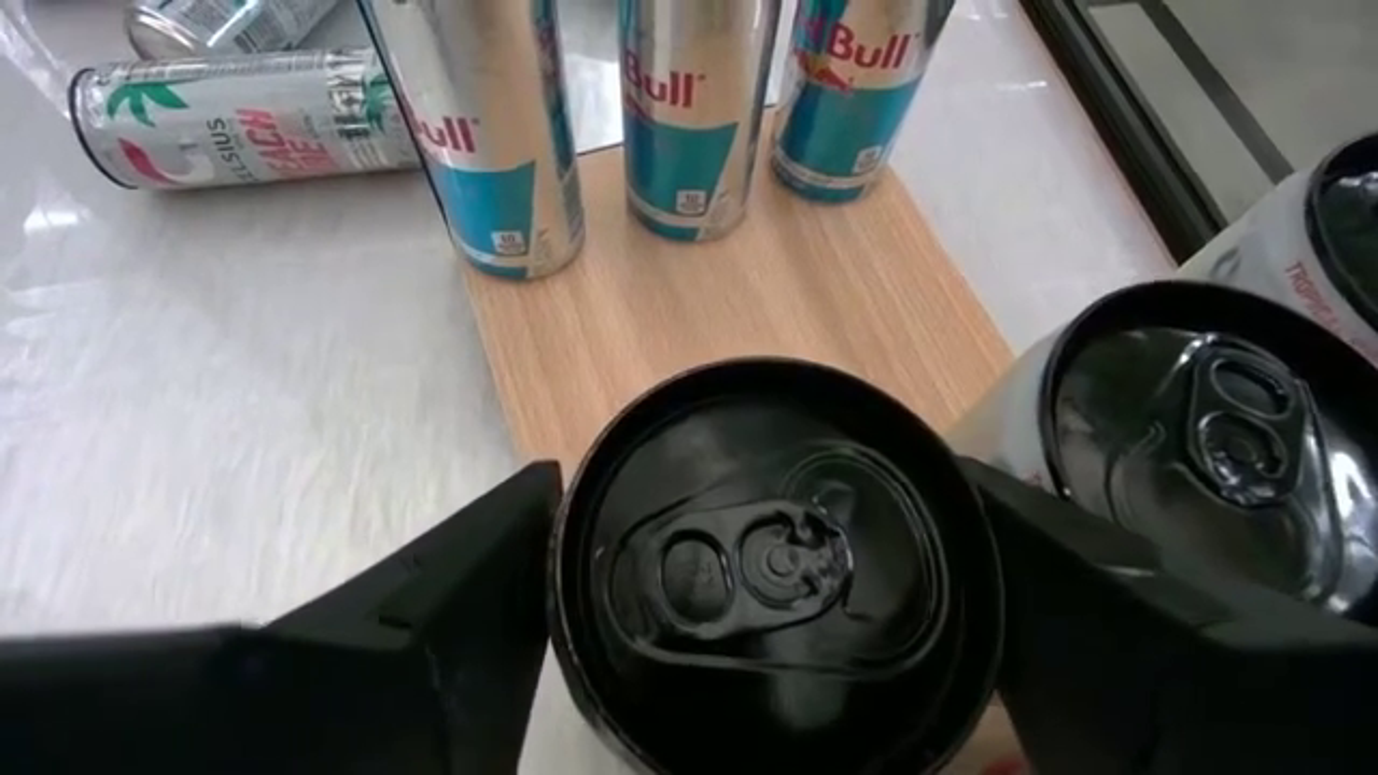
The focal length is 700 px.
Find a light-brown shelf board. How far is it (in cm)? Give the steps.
Location: (830, 287)
Edges: (481, 325), (951, 267)
Size in pixels = √((951 − 481)² + (325 − 267)²) = 474 px
Actual size ≈ 19.6 cm
Distance from the camera = focal length × actual size / size in pixels = 700 × 19.6 / 474 = 28.9 cm
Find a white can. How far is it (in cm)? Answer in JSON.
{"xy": [1295, 255], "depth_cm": 11.9}
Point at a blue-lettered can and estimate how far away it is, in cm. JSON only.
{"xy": [470, 50], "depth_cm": 18.8}
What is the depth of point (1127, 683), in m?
0.067
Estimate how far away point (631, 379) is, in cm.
26.8
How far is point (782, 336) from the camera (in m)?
0.279
